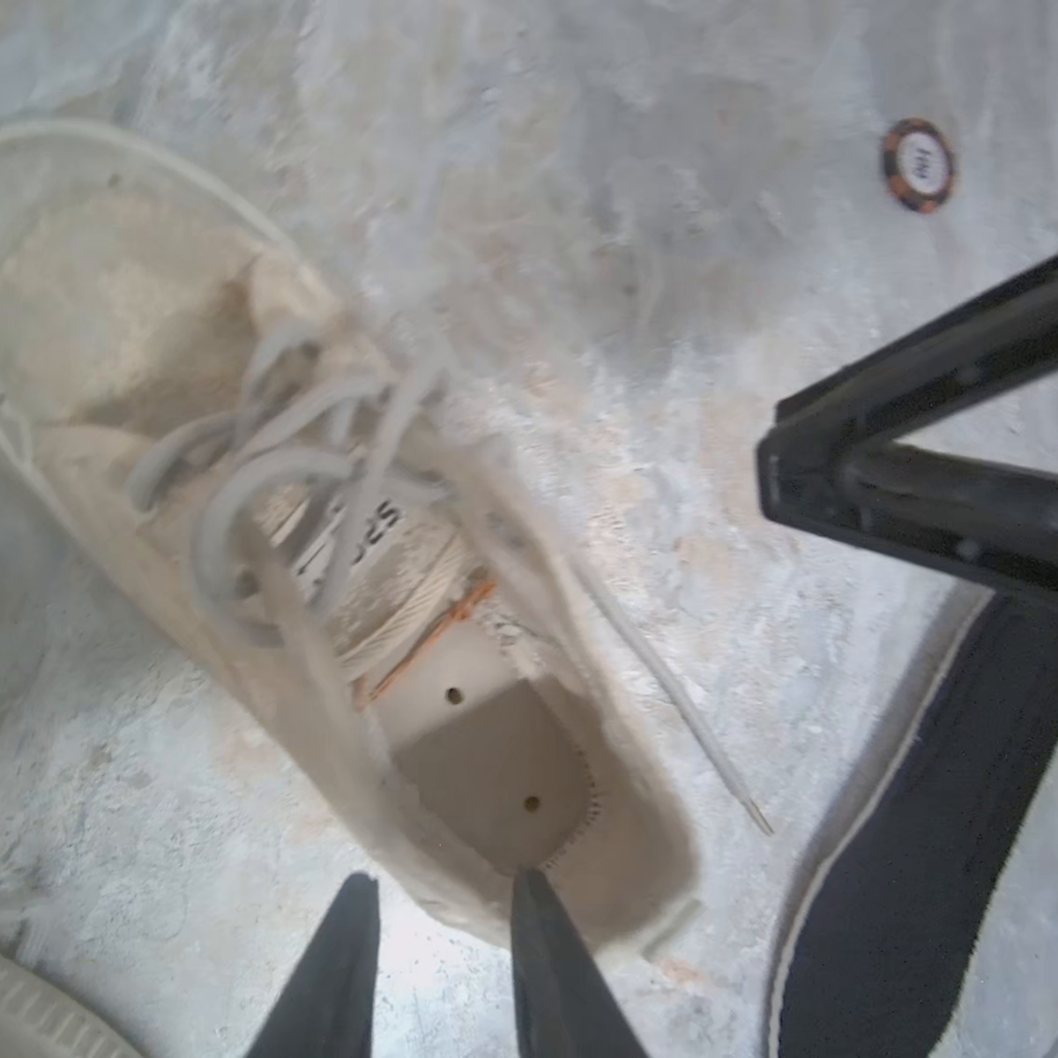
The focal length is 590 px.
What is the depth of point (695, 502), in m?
0.22
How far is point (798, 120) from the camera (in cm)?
24.6
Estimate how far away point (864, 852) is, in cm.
22.9
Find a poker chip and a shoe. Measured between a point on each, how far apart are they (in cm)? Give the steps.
Poker chip: pixel (918, 163), depth ≈ 26.2 cm
Shoe: pixel (882, 931), depth ≈ 22.7 cm
Difference in the image plane ≈ 30.1 cm
Depth difference = 26.2 - 22.7 = 3.5 cm
Distance = sqrt(difference in the image plane^2 + depth difference^2) = sqrt(30.1^2 + 3.5^2) = 30.3 cm
